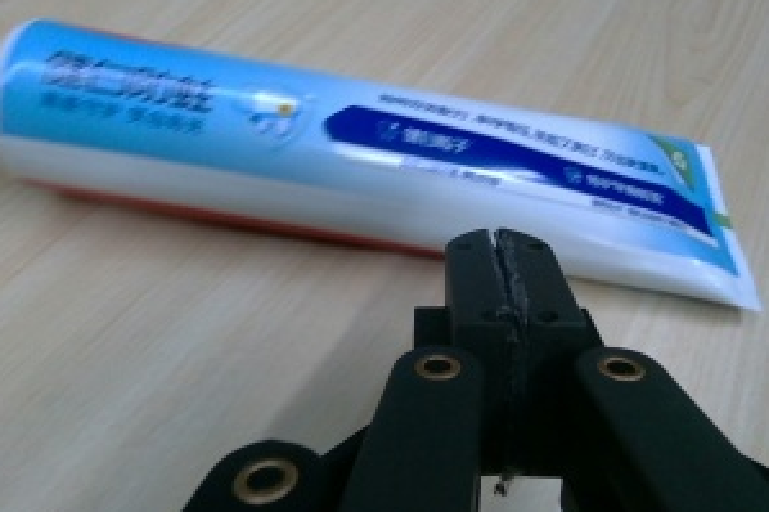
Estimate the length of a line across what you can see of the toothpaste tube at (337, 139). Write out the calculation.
Actual size ~ 3.8 cm
Edge pixels: (320, 234), (349, 77)
Size in pixels = sqrt((349 - 320)**2 + (234 - 77)**2) = 160 px
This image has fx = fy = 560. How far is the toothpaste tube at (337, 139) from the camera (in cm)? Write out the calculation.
Depth = focal length * actual size / size in pixels = 560 * 3.8 / 160 = 13.3 cm
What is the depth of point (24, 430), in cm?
11.0
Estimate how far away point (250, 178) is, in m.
0.12
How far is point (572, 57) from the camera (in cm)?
20.4
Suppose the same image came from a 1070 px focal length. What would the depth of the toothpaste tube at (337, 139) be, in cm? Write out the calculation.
Depth = focal length * actual size / size in pixels = 1070 * 3.8 / 160 = 25.4 cm
